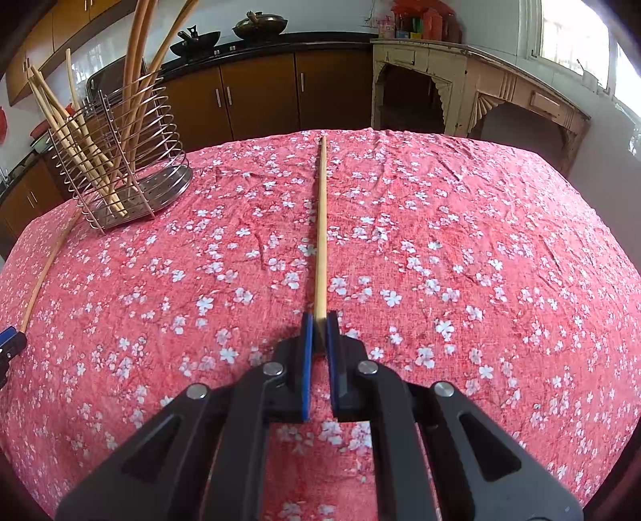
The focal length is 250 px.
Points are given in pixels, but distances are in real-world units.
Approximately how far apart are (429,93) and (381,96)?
33.1 centimetres

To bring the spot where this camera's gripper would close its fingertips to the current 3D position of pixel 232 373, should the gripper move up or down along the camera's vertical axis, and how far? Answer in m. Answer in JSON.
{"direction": "down", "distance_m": 0.020}

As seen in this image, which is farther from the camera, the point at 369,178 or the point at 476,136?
the point at 476,136

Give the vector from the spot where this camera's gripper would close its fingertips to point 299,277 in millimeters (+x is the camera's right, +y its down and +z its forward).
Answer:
(-13, -27, 19)

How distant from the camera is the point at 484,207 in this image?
7.76 inches

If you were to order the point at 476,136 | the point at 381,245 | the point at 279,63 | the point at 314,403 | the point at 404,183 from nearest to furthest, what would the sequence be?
the point at 314,403 < the point at 381,245 < the point at 404,183 < the point at 279,63 < the point at 476,136

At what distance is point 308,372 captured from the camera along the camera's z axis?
8.0cm

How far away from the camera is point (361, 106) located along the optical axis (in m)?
1.136

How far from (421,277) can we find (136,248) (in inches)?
8.86

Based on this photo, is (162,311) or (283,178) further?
(283,178)

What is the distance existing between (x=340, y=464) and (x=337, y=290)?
0.095m

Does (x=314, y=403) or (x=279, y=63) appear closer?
(x=314, y=403)

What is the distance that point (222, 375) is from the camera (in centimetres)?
10.9

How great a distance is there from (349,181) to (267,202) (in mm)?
77

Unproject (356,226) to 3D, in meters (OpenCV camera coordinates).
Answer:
(0.027, -0.025, 0.176)

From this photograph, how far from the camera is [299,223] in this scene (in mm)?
181

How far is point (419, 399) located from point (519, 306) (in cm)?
12.0

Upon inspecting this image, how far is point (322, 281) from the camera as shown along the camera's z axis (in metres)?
0.140

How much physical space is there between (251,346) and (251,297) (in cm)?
3.0

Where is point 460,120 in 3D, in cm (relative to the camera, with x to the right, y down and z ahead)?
(37.1, -37.2, 49.5)

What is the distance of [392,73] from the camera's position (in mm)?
927

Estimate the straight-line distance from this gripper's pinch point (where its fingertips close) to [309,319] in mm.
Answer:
20

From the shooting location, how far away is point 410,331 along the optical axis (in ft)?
0.404

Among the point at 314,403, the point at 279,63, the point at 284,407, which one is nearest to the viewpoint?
the point at 284,407

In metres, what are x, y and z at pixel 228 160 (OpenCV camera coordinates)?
(-0.104, -0.116, 0.254)

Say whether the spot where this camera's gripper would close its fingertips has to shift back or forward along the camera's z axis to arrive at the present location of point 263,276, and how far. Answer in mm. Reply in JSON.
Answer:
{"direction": "forward", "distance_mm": 20}

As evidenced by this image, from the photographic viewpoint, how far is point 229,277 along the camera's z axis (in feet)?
0.489
